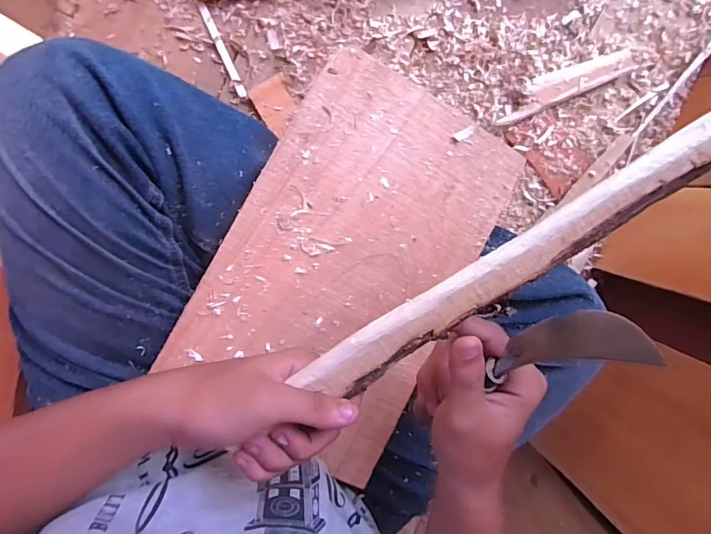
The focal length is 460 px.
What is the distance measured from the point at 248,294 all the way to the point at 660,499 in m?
0.393

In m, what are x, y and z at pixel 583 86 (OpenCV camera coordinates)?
(0.274, -0.217, 0.548)

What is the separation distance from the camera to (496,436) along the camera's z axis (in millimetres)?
268

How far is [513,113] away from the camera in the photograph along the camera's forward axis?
55.4 cm

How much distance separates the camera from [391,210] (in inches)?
15.38

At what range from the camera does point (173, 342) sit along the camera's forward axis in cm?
35.5

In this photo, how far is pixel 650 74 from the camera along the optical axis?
56.6 cm

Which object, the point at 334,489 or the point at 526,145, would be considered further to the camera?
the point at 526,145

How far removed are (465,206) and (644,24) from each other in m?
0.385

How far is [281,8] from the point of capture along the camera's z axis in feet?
1.703

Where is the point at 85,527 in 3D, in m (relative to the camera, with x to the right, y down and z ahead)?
(-0.147, 0.142, 0.248)

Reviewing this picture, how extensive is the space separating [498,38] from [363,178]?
0.306 meters

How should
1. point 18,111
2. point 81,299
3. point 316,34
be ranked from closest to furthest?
point 18,111, point 81,299, point 316,34

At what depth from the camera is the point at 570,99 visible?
56.1 cm

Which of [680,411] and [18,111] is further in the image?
[680,411]

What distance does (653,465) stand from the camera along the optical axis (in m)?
0.413

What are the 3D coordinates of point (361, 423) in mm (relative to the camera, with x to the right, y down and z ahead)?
(5, 135, 393)

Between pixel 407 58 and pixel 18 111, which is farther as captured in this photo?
pixel 407 58

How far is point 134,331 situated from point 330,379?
19.4 cm

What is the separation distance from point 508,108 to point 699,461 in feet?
1.348

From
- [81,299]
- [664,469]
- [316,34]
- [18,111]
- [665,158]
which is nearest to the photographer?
[665,158]

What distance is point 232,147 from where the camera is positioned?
1.233 ft

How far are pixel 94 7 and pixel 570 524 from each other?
0.751 m
